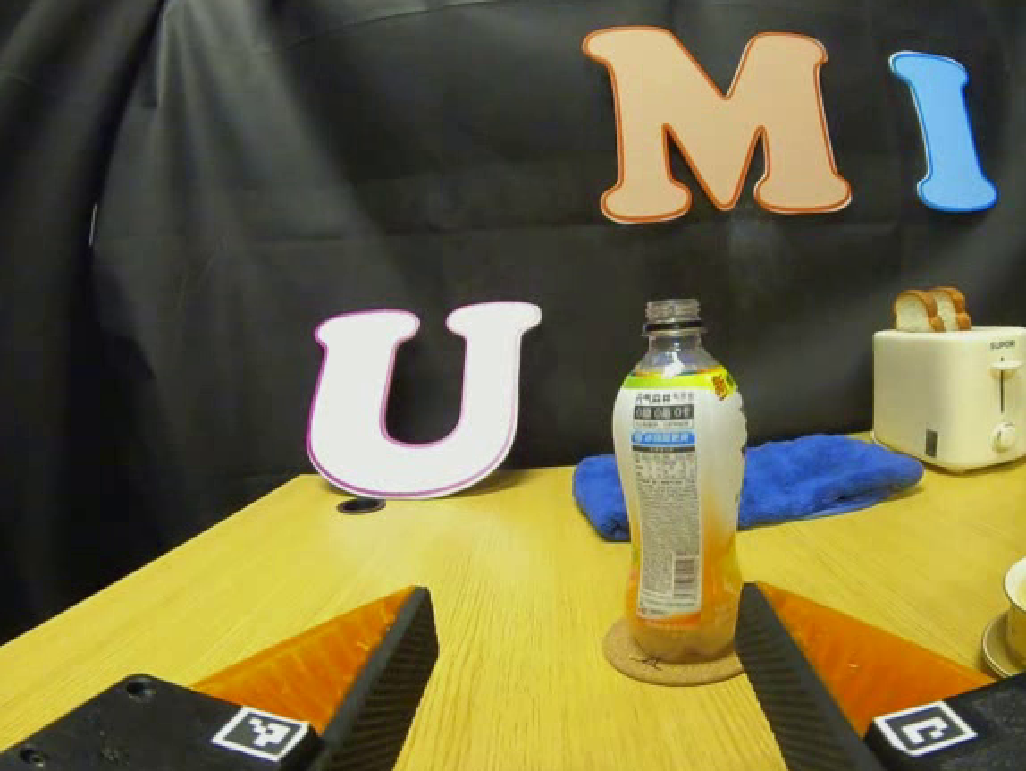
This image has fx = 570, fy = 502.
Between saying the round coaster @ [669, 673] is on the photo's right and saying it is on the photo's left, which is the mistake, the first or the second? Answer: The second.
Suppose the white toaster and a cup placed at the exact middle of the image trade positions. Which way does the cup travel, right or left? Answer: Right.
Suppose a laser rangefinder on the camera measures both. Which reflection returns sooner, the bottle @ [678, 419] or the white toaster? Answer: The bottle.
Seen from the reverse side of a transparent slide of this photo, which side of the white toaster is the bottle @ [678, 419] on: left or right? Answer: Right.
